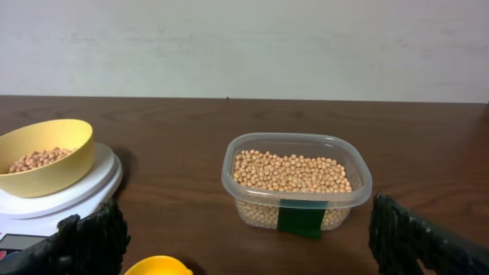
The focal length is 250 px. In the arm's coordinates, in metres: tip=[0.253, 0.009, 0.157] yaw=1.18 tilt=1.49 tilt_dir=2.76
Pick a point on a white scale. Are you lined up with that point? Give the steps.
White scale: pixel (31, 216)
Where the gripper would land, going straight down: below the image
Offset right in the image: about -0.237 m
Offset up in the image: about 0.127 m
Image right, in the arm's axes = (cos(yaw), sin(yaw)) = (cos(1.18), sin(1.18)) = (0.381, 0.925)
Image up, in the arm's axes = (-sin(yaw), cos(yaw)) = (-0.925, 0.381)
Move = offset right * image right + offset up * image up = -0.237 * (0.381, 0.925) + 0.127 * (-0.925, 0.381) = (-0.208, -0.171) m
Target = tip + move = (0.253, 0.009) + (-0.208, -0.171) = (0.045, -0.162) m
Length of the move = sqrt((-0.208)^2 + (-0.171)^2) = 0.269 m
Lined up (within 0.02 m)? 0.269 >= 0.02, so no
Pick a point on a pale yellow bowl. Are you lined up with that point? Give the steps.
Pale yellow bowl: pixel (59, 133)
Where the gripper would land, going straight down: below the image
Offset right in the image: about -0.255 m
Offset up in the image: about 0.229 m
Image right, in the arm's axes = (cos(yaw), sin(yaw)) = (cos(1.18), sin(1.18)) = (0.381, 0.925)
Image up, in the arm's axes = (-sin(yaw), cos(yaw)) = (-0.925, 0.381)
Move = offset right * image right + offset up * image up = -0.255 * (0.381, 0.925) + 0.229 * (-0.925, 0.381) = (-0.309, -0.149) m
Target = tip + move = (0.253, 0.009) + (-0.309, -0.149) = (-0.056, -0.140) m
Length of the move = sqrt((-0.309)^2 + (-0.149)^2) = 0.343 m
Lined up (within 0.02 m)? 0.343 >= 0.02, so no
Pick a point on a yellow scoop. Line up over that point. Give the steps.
Yellow scoop: pixel (151, 263)
Where the gripper would land, going straight down: below the image
Offset right in the image: about -0.083 m
Offset up in the image: about 0.070 m
Image right, in the arm's axes = (cos(yaw), sin(yaw)) = (cos(1.18), sin(1.18)) = (0.381, 0.925)
Image up, in the arm's axes = (-sin(yaw), cos(yaw)) = (-0.925, 0.381)
Move = offset right * image right + offset up * image up = -0.083 * (0.381, 0.925) + 0.070 * (-0.925, 0.381) = (-0.096, -0.050) m
Target = tip + move = (0.253, 0.009) + (-0.096, -0.050) = (0.157, -0.041) m
Length of the move = sqrt((-0.096)^2 + (-0.050)^2) = 0.108 m
Lined up before moving (within 0.02 m)? 0.108 >= 0.02, so no
